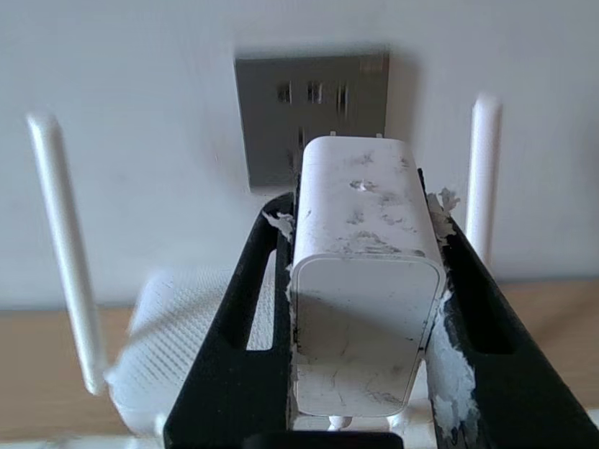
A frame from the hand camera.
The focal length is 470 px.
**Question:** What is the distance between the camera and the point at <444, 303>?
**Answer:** Depth: 8.8cm.

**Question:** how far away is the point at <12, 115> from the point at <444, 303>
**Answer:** Estimated: 33.2cm.

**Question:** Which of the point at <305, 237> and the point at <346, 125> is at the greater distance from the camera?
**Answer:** I think the point at <346, 125>.

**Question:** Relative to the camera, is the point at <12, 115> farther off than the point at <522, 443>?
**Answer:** Yes.

